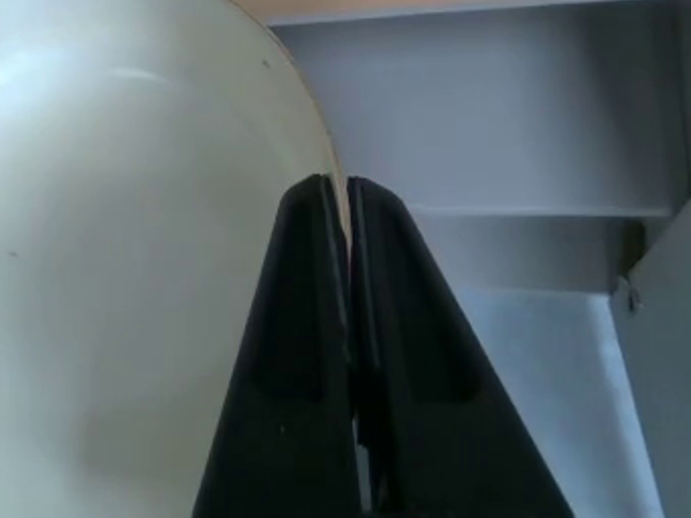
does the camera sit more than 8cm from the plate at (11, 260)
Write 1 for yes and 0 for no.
1
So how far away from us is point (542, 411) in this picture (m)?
Approx. 0.919m
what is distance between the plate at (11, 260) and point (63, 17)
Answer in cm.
Approx. 5.8cm
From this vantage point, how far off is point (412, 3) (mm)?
Approx. 234mm
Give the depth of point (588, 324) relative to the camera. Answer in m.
Approx. 0.933m
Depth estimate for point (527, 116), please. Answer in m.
Approx. 0.607m
